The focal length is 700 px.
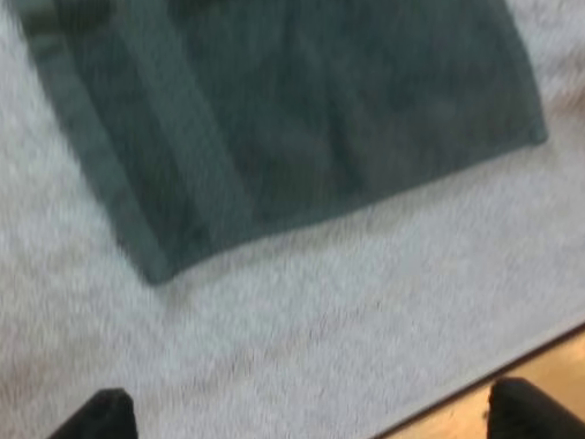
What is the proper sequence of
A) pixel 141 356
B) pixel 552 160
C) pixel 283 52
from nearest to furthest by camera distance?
pixel 141 356
pixel 283 52
pixel 552 160

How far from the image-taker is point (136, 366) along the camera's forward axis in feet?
1.112

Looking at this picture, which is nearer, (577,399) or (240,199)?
(240,199)

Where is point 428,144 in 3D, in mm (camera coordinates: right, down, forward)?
(80, -44, 416)

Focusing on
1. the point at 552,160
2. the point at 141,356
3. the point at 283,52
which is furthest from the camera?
the point at 552,160

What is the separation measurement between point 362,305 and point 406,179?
0.078m

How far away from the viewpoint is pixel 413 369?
0.396 metres

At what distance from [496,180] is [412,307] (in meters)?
0.098

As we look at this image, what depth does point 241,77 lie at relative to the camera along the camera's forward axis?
379 millimetres

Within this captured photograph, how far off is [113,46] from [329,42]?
0.394ft

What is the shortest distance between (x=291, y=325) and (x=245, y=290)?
0.031 meters

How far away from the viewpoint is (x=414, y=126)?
41.4 cm

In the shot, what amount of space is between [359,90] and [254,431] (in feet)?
0.643

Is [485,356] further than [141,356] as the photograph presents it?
Yes

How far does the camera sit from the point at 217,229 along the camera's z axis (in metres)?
0.362

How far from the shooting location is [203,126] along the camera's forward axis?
0.367 metres

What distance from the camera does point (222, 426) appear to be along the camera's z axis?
351 mm

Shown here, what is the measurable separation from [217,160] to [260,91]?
0.046m

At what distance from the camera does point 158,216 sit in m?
0.351

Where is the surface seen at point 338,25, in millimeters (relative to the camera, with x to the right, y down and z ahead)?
(26, -110, 404)

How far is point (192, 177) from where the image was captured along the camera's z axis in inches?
14.22

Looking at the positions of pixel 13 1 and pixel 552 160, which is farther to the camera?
pixel 552 160

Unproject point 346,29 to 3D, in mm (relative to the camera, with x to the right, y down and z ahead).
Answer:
(31, -109, 406)
